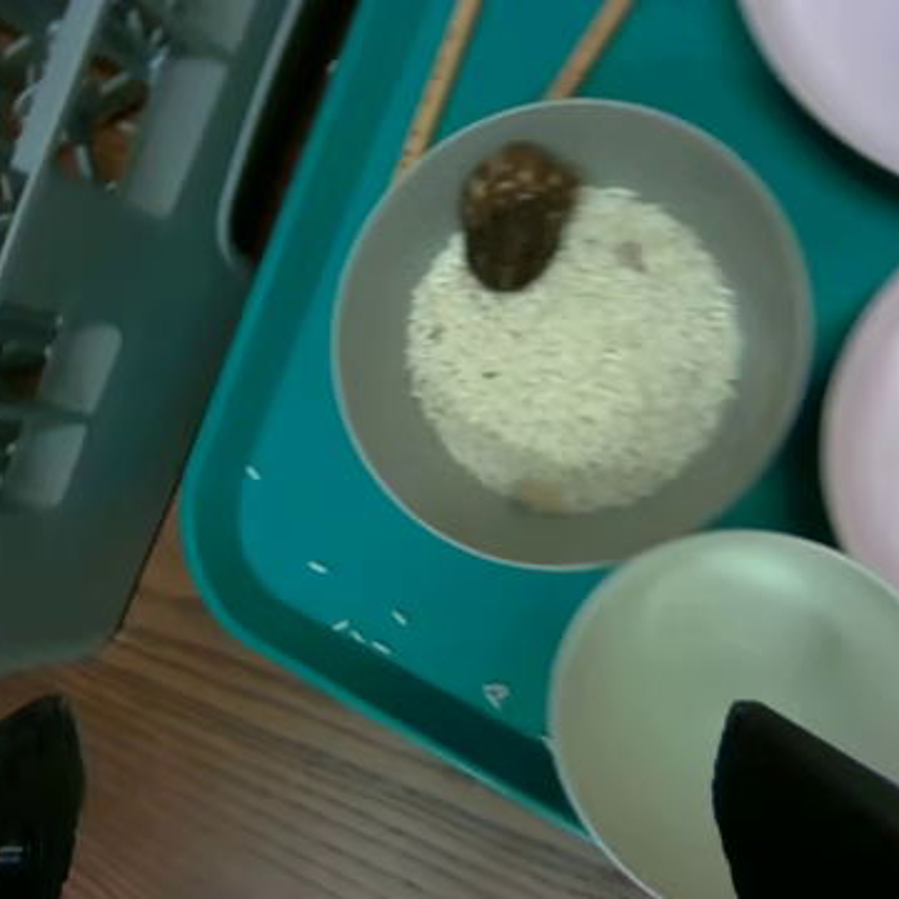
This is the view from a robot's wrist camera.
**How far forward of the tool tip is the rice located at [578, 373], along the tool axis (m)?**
Approx. 0.153 meters

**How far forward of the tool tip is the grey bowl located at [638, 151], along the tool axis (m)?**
Approx. 0.151 meters

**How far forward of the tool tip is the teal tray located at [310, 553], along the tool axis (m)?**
Approx. 0.165 meters

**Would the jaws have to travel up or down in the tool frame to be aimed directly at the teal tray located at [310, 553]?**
Down

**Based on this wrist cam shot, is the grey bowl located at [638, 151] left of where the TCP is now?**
No

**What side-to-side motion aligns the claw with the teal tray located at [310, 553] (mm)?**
Left by 30 millimeters

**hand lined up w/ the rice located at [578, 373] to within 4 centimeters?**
No

